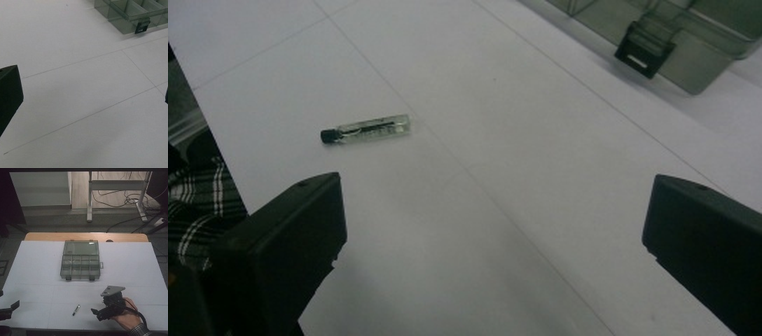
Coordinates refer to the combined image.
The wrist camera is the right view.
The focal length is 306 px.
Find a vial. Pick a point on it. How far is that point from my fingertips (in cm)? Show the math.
Where the fingertips would meet: pixel (488, 185), depth ≈ 11.2 cm
Vial: pixel (366, 129), depth ≈ 17.8 cm
Forward = object depth - fingertip depth = 17.8 - 11.2 = 6.6 cm
Right of the fingertips ≈ -6.6 cm
Down from the fingertips ≈ -2.9 cm
Total distance = √(forward² + right² + down²) = √(6.6² + (-6.6)² + (-2.9)²) = 9.8 cm
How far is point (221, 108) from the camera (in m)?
0.20
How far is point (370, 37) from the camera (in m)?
0.22
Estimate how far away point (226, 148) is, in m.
0.19
